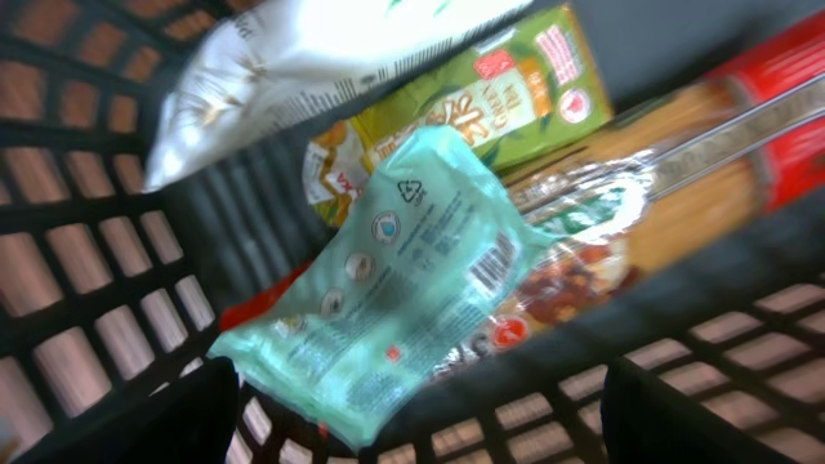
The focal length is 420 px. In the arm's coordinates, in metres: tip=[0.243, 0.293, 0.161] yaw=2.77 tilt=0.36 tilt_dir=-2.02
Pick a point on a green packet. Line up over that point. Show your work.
Green packet: at (433, 250)
Going straight down, the gripper lands at: (406, 300)
Gap right in the image ≈ 0.010 m
Gap up in the image ≈ 0.021 m
Image right, in the arm's axes = (cos(yaw), sin(yaw)) = (cos(2.77), sin(2.77)) = (-0.932, 0.363)
Image up, in the arm's axes = (-sin(yaw), cos(yaw)) = (-0.363, -0.932)
Move = gap right · image right + gap up · image up = 0.010 · (-0.932, 0.363) + 0.021 · (-0.363, -0.932) = (-0.017, -0.016) m
Target = tip + move = (0.243, 0.293) + (-0.017, -0.016) = (0.226, 0.277) m
Length of the move = √((-0.017)² + (-0.016)²) = 0.023 m
Lined up before the move (within 0.02 m)? 0.023 ≥ 0.02, so no
